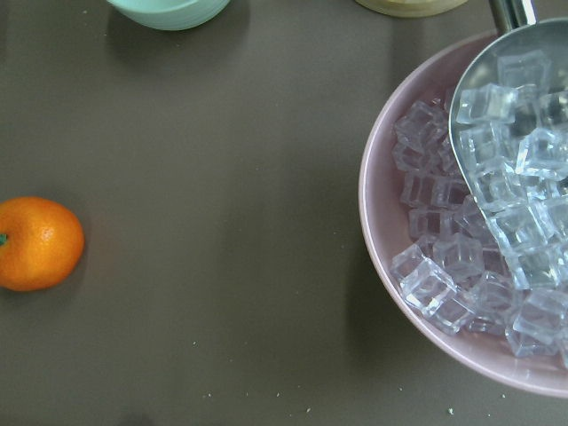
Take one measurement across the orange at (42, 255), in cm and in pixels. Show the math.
Real size ≈ 6.9 cm
Endpoints: (42, 198), (42, 288)
Apparent size = 288 - 198 = 90 px
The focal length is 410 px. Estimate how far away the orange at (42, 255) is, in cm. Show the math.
Distance from the camera = focal length * real size / apparent size = 410 * 6.9 / 90 = 31.4 cm
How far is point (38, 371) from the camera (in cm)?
32.8
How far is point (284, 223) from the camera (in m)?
0.329
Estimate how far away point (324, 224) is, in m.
0.325
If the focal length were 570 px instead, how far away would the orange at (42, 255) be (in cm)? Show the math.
Distance from the camera = focal length * real size / apparent size = 570 * 6.9 / 90 = 43.7 cm
